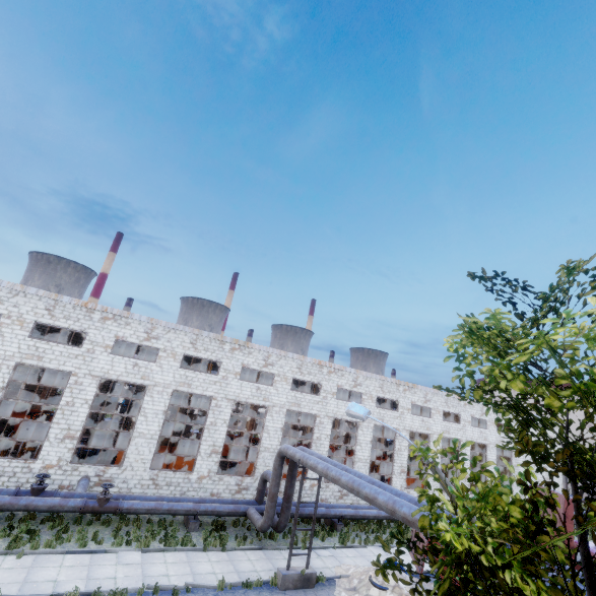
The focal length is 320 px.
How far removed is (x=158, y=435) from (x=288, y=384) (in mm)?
10075

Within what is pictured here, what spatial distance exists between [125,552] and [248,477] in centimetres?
1041

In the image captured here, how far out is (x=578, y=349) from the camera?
3659 millimetres

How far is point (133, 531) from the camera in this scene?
16.9 meters

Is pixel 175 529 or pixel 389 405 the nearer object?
pixel 175 529

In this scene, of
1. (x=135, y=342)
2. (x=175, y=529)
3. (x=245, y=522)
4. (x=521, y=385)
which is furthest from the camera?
(x=135, y=342)

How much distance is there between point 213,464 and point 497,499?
2366 centimetres

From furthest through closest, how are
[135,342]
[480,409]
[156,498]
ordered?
[480,409], [135,342], [156,498]

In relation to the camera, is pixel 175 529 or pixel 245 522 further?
pixel 245 522

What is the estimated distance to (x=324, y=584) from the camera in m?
15.4

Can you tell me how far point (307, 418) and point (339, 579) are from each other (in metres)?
31.2

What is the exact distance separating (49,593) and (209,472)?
39.2ft

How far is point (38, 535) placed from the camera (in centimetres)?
1423

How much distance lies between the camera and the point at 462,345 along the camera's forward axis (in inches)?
188

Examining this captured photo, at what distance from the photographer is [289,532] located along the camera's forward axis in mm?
20302

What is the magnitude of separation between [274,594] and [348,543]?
8266 mm

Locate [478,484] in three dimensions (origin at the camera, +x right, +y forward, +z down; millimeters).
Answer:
(1999, 3585, 2070)

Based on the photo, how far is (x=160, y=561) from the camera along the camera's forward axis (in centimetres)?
1489

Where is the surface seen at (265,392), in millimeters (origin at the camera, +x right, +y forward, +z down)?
(-2559, 26114, 7567)

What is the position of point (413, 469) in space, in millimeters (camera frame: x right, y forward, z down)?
(17731, 49784, 26302)

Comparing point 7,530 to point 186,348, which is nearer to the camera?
point 7,530

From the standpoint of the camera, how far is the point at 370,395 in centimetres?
3053

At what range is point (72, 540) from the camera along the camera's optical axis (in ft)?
50.3
